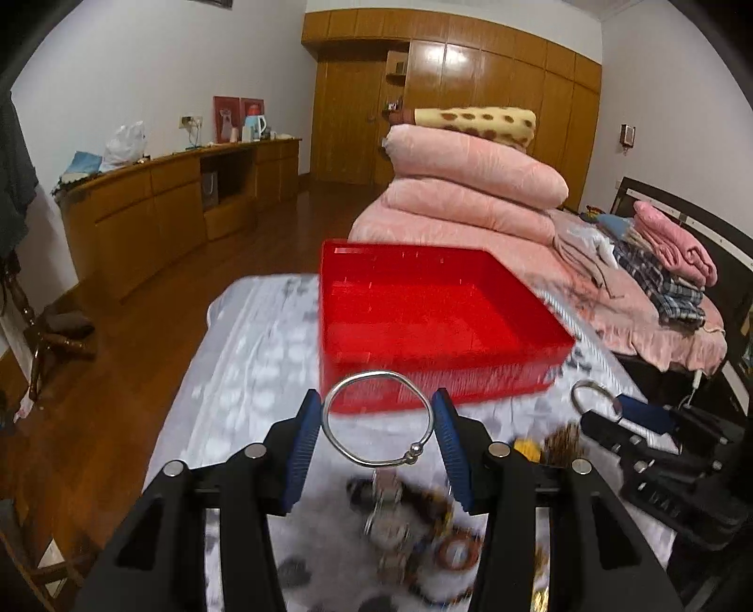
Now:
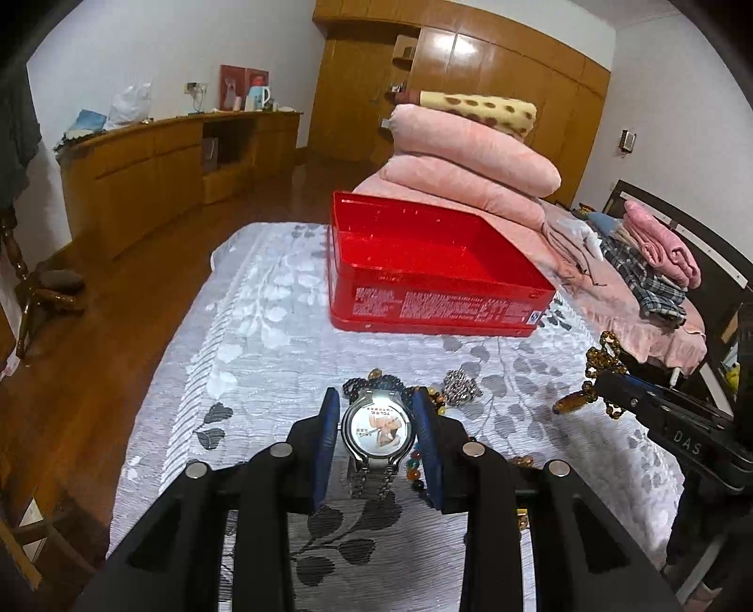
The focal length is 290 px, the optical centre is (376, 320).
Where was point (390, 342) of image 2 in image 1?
[389, 425]
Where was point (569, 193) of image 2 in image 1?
[576, 196]
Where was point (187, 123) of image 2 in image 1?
[183, 159]
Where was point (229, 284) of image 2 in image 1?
[216, 362]
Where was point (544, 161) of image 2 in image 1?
[549, 170]
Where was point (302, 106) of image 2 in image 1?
[300, 131]
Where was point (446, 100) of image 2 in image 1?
[441, 115]
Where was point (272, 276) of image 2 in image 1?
[260, 349]
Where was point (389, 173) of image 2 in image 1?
[391, 199]
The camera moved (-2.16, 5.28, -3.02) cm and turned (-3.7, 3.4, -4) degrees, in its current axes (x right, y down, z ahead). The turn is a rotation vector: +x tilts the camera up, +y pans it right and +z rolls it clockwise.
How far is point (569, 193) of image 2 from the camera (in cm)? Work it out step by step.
Same point in image 1: (576, 196)
Lens distortion: too large to triangulate
Depth by eye ≈ 270.2 cm
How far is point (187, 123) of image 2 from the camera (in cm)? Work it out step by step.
Same point in image 1: (183, 159)
Lens distortion: too large to triangulate
Depth by eye ≈ 103.1 cm
